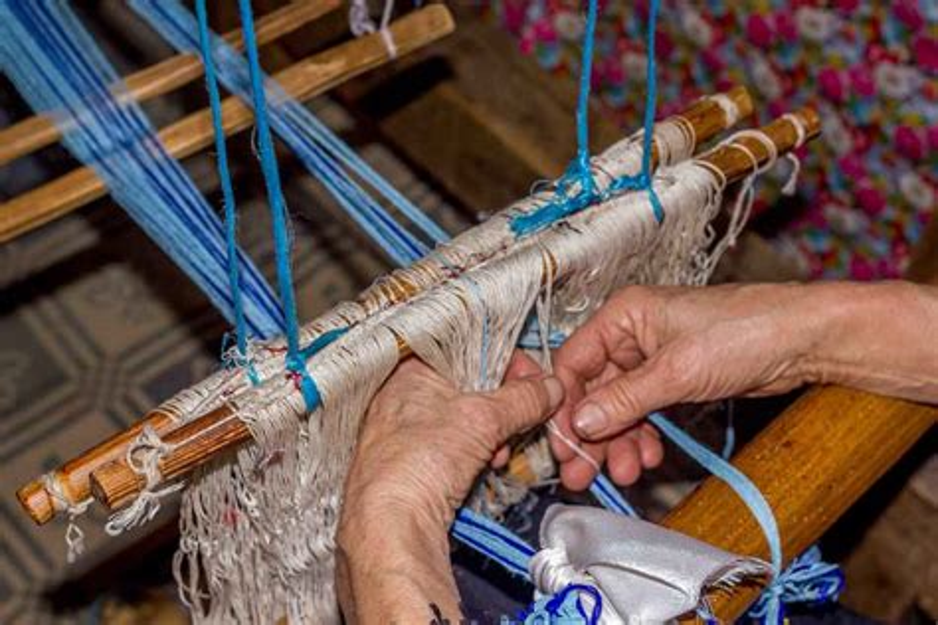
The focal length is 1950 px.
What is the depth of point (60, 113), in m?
1.345
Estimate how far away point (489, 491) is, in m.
1.283
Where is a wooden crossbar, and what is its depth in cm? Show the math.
Pixel: (234, 430)
Edges: (97, 495), (816, 115)
Span in the image = √((816 - 97)² + (495 - 115)²) = 813 px
Physical span ≈ 43.5 cm
Depth = focal length × physical span / span in the image = 1950 × 43.5 / 813 = 104.3 cm
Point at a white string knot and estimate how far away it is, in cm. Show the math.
Pixel: (151, 475)
Edges: (129, 529), (155, 430)
Span in the image = √((155 - 129)² + (529 - 430)²) = 102 px
Physical span ≈ 5.4 cm
Depth = focal length × physical span / span in the image = 1950 × 5.4 / 102 = 103.2 cm
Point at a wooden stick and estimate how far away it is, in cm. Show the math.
Pixel: (161, 420)
Edges: (24, 503), (743, 93)
Span in the image = √((743 - 24)² + (503 - 93)²) = 828 px
Physical span ≈ 44.0 cm
Depth = focal length × physical span / span in the image = 1950 × 44.0 / 828 = 103.6 cm
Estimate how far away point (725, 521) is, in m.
1.113
